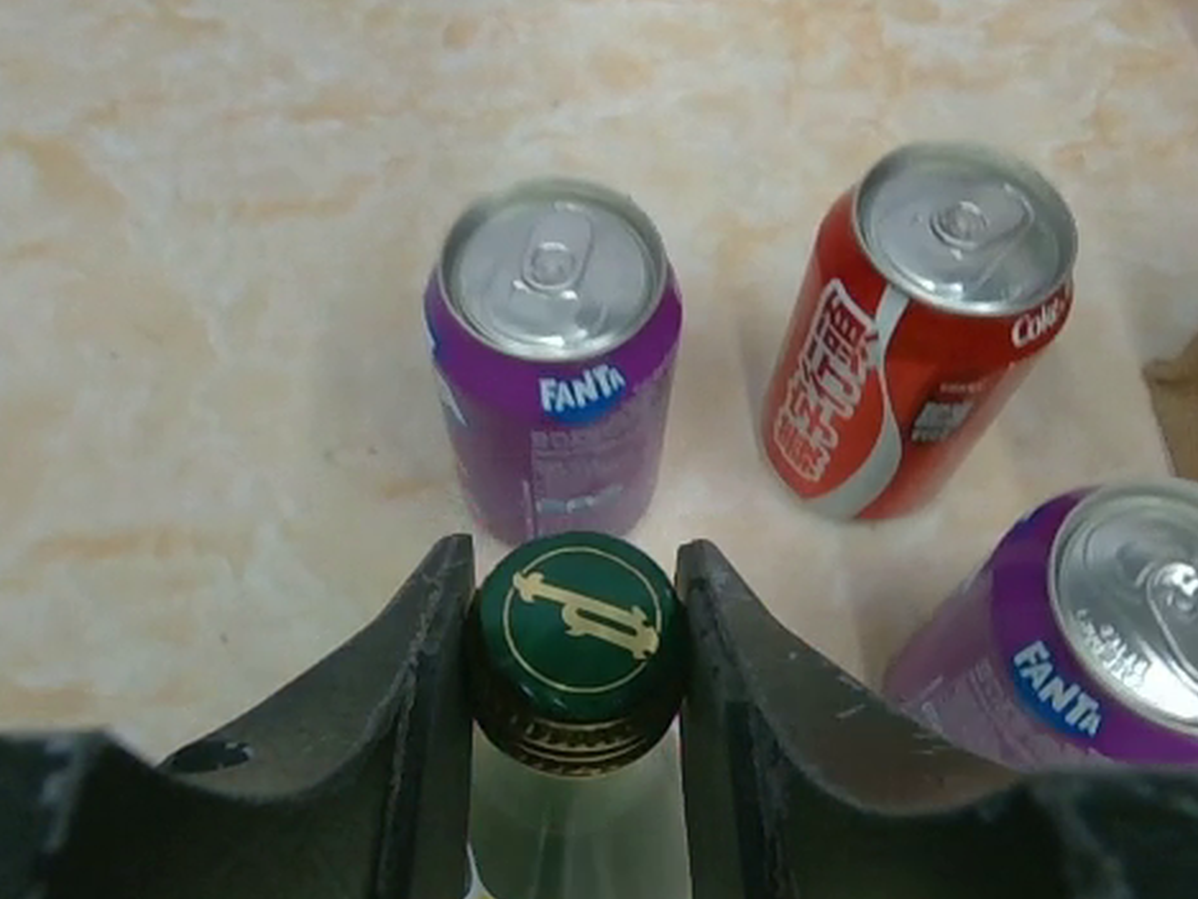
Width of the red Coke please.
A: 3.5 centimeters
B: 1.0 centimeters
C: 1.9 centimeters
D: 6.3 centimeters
D
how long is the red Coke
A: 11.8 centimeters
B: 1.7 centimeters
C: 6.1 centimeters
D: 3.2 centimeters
A
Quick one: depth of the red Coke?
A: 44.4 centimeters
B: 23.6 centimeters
B
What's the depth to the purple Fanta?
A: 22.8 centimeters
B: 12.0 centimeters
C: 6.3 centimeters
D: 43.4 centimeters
A
